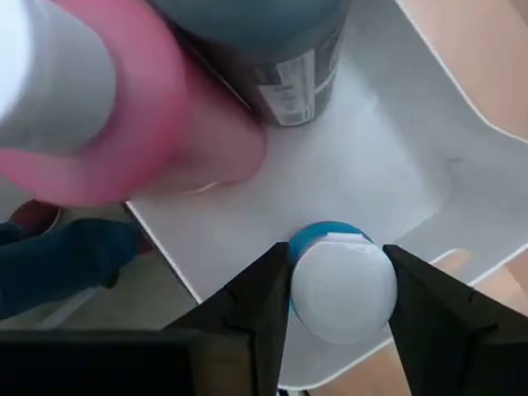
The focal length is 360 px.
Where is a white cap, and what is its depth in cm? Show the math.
Pixel: (343, 290)
Endpoints: (291, 288), (395, 288)
Size in pixels = 395 - 291 = 104 px
Actual size ≈ 2.6 cm
Depth = focal length · actual size / size in pixels = 360 · 2.6 / 104 = 9.0 cm
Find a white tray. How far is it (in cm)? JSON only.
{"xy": [403, 167], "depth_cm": 21.0}
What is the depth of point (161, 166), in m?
0.079
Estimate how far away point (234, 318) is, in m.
0.063
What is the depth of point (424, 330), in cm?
7.6
